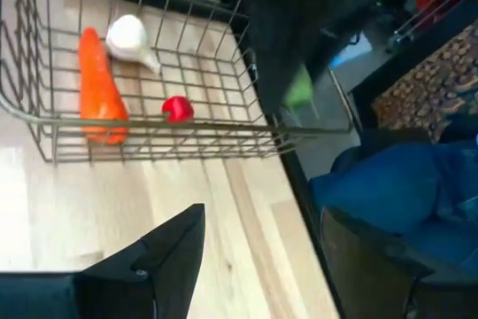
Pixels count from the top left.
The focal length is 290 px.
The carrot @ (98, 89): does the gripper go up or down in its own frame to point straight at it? up
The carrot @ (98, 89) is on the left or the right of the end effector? left
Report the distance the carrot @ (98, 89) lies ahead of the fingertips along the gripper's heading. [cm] 17.6
